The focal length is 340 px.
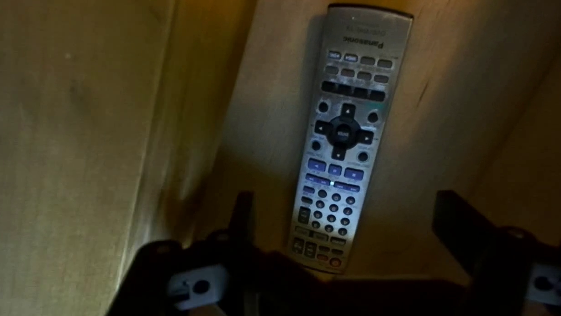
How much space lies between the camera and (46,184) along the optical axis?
0.12 metres

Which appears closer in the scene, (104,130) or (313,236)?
(104,130)

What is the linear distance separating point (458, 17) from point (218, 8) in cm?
17.6

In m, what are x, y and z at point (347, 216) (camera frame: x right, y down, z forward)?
(0.049, 0.043, 0.243)

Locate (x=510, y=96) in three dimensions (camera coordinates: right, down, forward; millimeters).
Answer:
(145, -38, 210)

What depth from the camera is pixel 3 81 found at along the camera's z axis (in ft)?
0.36

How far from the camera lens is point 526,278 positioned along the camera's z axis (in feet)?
0.28

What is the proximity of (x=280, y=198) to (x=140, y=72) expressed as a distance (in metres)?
0.19

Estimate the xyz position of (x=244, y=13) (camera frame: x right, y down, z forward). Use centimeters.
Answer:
(-1.1, -4.2, 9.7)

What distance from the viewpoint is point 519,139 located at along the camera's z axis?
205mm

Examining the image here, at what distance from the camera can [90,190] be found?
0.373 feet

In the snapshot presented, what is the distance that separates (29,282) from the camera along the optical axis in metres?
0.14

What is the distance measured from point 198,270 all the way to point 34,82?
0.262ft

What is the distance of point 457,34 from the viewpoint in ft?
0.68

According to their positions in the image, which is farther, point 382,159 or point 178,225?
point 382,159

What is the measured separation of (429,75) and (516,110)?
0.06 metres

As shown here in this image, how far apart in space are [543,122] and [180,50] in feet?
0.66

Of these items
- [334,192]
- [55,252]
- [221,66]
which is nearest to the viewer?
[221,66]

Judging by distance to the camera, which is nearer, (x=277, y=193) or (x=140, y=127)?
(x=140, y=127)

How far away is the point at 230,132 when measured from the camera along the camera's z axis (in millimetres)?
267

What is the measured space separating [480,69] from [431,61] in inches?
1.17

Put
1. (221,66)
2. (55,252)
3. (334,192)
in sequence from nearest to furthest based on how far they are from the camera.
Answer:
1. (221,66)
2. (55,252)
3. (334,192)

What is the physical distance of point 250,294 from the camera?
0.10 meters
